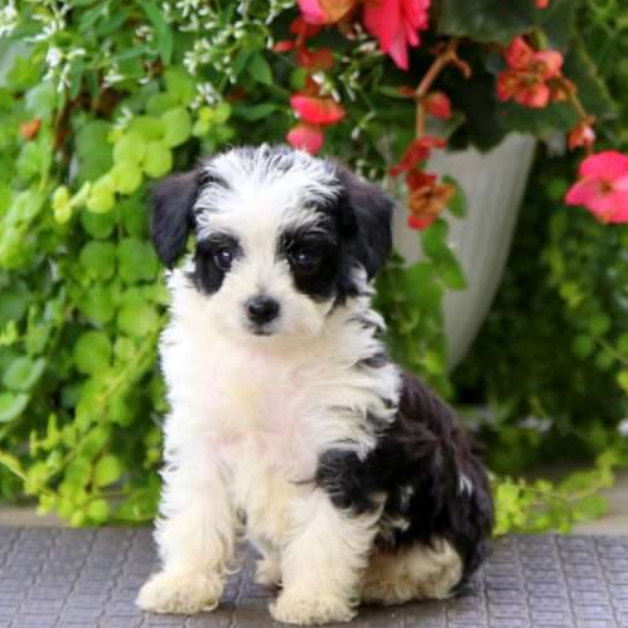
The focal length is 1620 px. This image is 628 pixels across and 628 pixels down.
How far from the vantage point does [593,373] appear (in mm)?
3744

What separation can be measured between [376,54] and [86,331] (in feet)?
2.48

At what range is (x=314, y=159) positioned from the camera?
2.50 m

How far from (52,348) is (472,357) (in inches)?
48.3

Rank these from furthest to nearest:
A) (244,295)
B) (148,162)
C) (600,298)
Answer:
1. (600,298)
2. (148,162)
3. (244,295)

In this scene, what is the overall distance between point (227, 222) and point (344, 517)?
0.48 meters

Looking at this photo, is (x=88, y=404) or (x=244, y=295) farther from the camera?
(x=88, y=404)

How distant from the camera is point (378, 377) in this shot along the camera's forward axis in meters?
2.53

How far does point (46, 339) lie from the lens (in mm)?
3023

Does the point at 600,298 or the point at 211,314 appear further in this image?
the point at 600,298

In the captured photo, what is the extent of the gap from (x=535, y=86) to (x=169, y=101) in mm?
664

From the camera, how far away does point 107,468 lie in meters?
3.05

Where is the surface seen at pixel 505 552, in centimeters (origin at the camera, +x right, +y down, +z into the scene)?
(35, 43, 294)

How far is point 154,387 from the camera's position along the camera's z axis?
3.03m

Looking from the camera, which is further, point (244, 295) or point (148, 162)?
point (148, 162)

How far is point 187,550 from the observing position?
2564 millimetres

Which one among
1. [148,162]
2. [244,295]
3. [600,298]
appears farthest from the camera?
[600,298]

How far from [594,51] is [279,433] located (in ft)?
4.26

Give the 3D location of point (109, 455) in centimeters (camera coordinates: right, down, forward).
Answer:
(-39, 27, 309)

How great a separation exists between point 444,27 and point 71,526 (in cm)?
118

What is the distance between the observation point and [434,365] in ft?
10.2

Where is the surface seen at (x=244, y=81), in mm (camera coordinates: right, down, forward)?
(-127, -423, 2957)

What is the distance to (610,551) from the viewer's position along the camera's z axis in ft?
9.67
